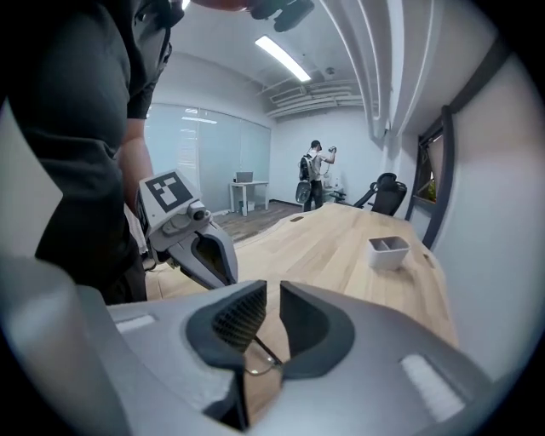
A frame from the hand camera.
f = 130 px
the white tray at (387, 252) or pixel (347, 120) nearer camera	the white tray at (387, 252)
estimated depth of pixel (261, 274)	0.3 metres
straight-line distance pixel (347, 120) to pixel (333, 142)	0.7 metres
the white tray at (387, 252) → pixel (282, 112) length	4.2 metres
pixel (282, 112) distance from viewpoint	3.1 metres
